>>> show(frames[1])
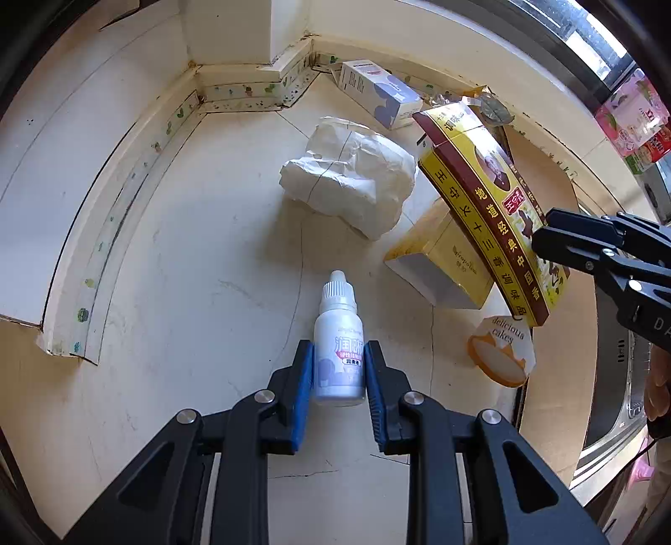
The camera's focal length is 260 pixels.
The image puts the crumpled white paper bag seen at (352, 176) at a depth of 13.5 centimetres.
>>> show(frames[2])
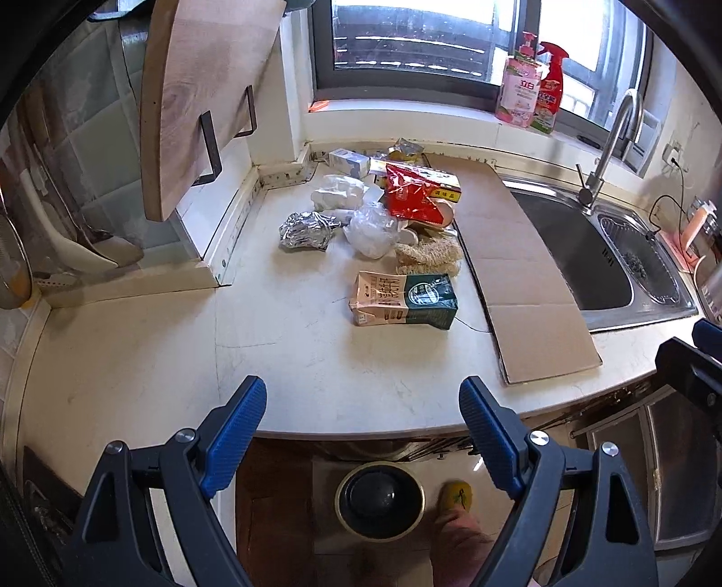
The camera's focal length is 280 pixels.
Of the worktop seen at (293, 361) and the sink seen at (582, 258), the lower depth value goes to the worktop.
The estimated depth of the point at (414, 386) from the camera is 27.0 centimetres.
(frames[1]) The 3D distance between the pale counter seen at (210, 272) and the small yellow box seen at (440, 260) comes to 14.0 centimetres.
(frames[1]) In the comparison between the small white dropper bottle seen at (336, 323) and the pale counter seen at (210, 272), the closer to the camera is the small white dropper bottle.
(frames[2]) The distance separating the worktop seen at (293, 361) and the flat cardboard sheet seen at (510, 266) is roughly 31.6 centimetres.
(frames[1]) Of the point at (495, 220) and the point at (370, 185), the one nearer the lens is the point at (495, 220).
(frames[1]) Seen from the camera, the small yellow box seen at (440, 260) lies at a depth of 13.2 centimetres.
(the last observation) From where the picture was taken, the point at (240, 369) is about 28.0 centimetres away.
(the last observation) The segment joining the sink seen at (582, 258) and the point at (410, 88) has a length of 61.3 centimetres.
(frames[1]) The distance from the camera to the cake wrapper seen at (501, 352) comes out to 12.0 centimetres.
